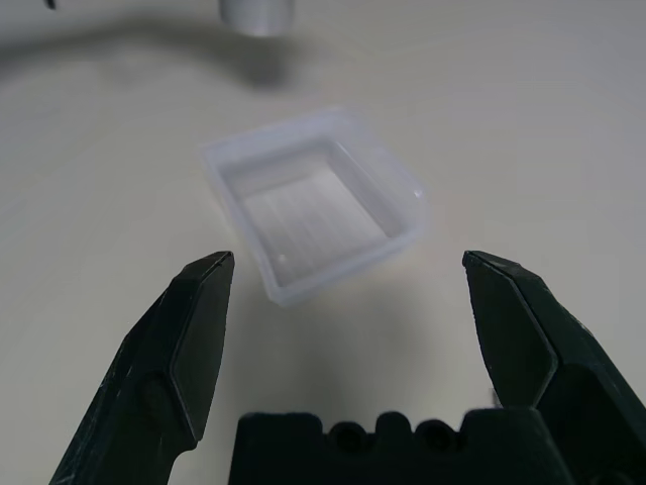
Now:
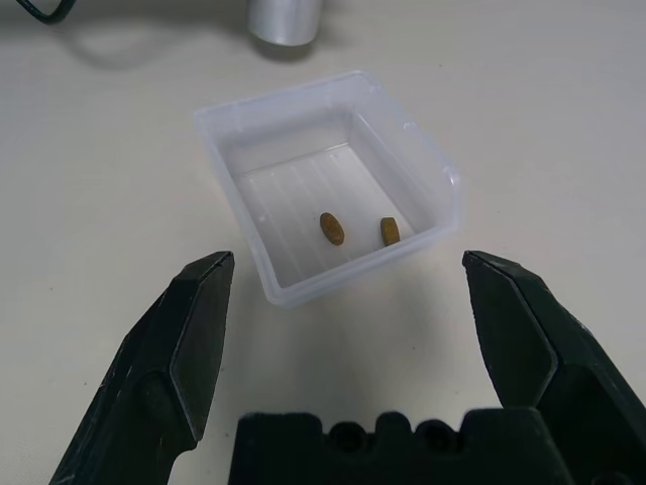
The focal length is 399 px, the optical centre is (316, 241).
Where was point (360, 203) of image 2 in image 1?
[342, 216]
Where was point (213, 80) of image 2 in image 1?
[211, 119]
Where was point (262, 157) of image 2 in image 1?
[258, 182]
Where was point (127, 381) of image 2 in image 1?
on the gripper
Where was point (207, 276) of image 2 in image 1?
on the gripper
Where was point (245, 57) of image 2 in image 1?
[239, 98]
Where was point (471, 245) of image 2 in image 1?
[437, 246]
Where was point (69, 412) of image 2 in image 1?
hidden
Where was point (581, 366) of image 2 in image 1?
on the gripper
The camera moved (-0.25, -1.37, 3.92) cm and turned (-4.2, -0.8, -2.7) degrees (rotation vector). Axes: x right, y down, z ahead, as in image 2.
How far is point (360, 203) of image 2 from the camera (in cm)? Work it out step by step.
In image 1: (342, 216)
Lens distortion: small
Without the rotation = (342, 216) rotated by (4.2, 0.8, 2.7) degrees = (350, 188)
Disparity in y = 188 - 203 = -15 px
Pixels from centre = 188 - 241 = -53 px
Depth = (focal length × move down - pixels from centre × move ahead) / disparity = (399 × (-1.37) - (-53) × 3.92) / (-15) = (-546.63 - (-207.76)) / (-15) = -338.87 / (-15) = 22.6 cm
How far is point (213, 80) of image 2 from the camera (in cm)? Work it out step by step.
In image 1: (211, 119)
Lens distortion: small
Without the rotation = (211, 119) rotated by (4.2, 0.8, 2.7) degrees = (221, 82)
Disparity in x = 221 - 213 = 8 px, too small to triangulate
Depth ≈ 30.9 cm
